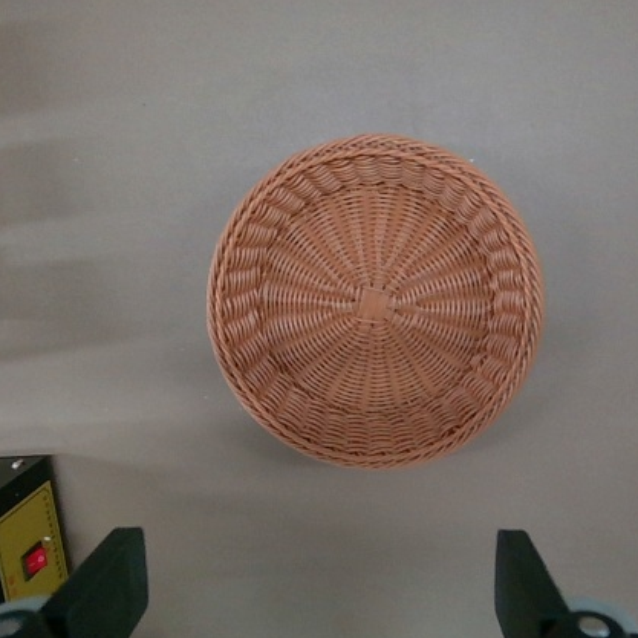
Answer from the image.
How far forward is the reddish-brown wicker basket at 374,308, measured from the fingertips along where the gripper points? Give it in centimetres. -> 40.2 cm
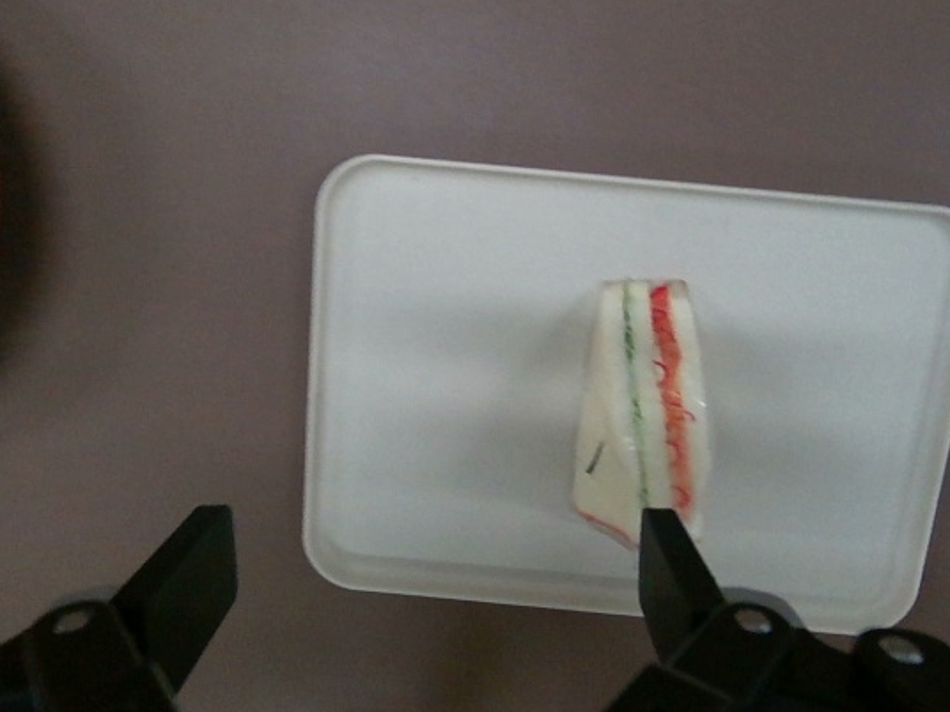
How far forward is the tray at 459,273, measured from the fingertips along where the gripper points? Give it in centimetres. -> 24.1 cm
